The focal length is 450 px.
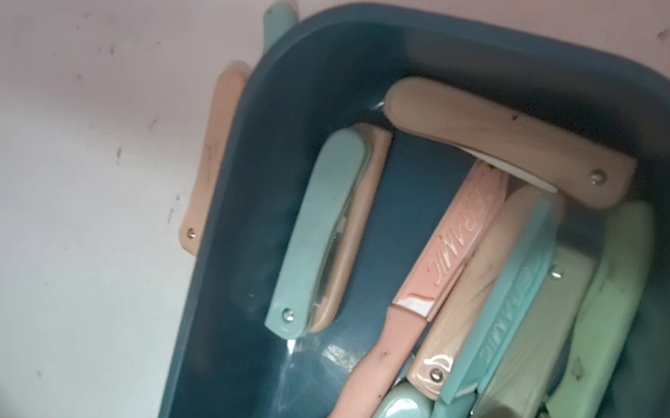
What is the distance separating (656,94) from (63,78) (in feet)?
1.161

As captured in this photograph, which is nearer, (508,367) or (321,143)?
(508,367)

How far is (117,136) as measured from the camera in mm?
307

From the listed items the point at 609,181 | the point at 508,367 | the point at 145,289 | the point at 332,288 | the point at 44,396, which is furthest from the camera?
the point at 44,396

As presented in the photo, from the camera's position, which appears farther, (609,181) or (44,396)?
(44,396)

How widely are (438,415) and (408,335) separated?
1.31 inches

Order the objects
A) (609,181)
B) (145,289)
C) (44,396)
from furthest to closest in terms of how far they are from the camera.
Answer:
(44,396) > (145,289) > (609,181)

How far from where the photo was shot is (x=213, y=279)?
20.2 cm

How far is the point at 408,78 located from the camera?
197 mm

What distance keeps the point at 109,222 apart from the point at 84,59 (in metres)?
0.105

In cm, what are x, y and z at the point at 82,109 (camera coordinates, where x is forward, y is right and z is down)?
(32.2, -16.8, -6.4)

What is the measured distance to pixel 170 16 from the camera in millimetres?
285

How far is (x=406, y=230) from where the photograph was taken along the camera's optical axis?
214 mm

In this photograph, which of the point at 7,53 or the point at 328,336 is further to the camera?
the point at 7,53

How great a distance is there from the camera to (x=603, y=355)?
0.529 feet

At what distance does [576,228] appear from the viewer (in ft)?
0.565

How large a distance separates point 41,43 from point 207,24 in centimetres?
15.1

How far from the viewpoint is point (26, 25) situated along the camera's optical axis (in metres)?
0.350

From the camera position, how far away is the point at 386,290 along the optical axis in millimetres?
220

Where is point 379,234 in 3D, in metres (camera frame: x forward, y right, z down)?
(0.221, 0.023, 0.011)

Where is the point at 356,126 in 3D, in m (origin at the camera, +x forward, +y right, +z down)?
(0.219, 0.011, -0.038)

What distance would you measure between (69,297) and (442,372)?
0.264 m

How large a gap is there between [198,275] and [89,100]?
0.612 feet
